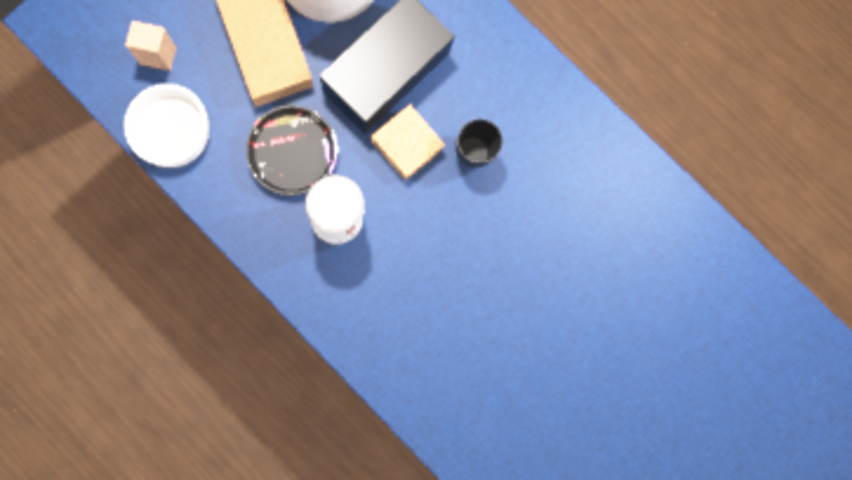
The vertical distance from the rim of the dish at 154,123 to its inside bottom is 1.1 inches.
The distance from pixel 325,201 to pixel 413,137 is 6.7 inches.
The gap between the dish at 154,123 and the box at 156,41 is 1.1 inches.
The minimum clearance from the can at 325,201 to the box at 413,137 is 2.6 inches.
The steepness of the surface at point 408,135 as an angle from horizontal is 0 degrees.
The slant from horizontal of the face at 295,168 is 0 degrees.
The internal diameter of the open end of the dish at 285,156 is 4.4 inches.
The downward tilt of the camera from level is 82 degrees.
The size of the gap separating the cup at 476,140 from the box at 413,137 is 0.5 inches.
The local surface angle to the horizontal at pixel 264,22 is 0 degrees.
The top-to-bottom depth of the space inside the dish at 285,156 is 0.7 inches.
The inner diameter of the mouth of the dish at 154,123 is 3.7 inches.
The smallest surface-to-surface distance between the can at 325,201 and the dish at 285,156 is 0.5 inches.
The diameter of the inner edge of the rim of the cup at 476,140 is 2.1 inches.
